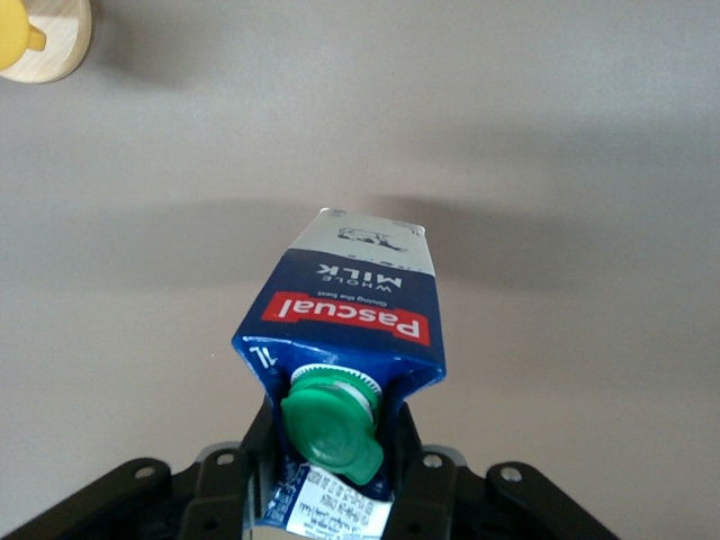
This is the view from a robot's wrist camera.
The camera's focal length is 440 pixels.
[request] Which one is farther, camera-wise: the point at (448, 21) or the point at (546, 285)?
[reply] the point at (546, 285)
[request] Which one is farther, camera-wise: the point at (415, 71) or the point at (254, 252)?
[reply] the point at (254, 252)
[request] In this picture, how far from the camera is the point at (479, 234)? Roughly is fine.
[reply] roughly 17 inches
